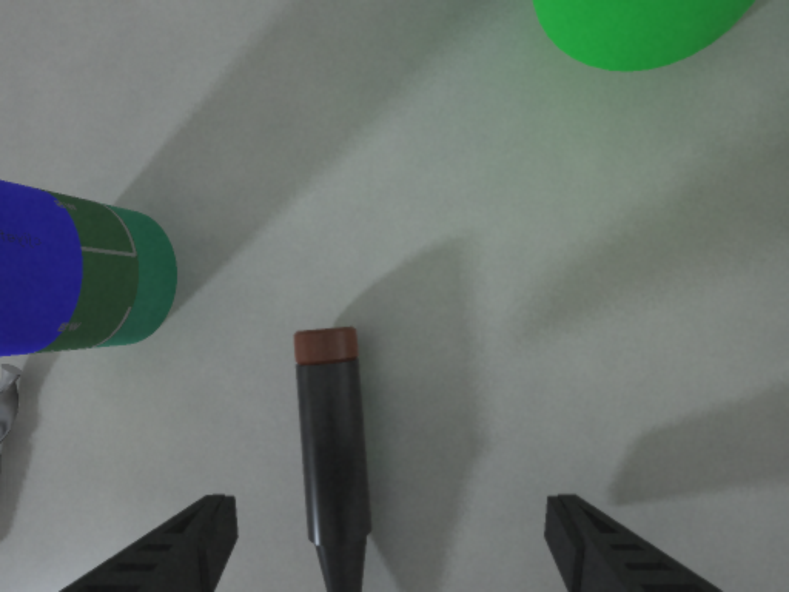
Which is the closer one to the gripper tips, the point at (338, 53) or the marker?
a) the marker
b) the point at (338, 53)
a
quick check: the point at (316, 529) left or right of the tool tip
a) right
b) left
b
am i left of the point at (329, 494)
a) No
b) Yes
a
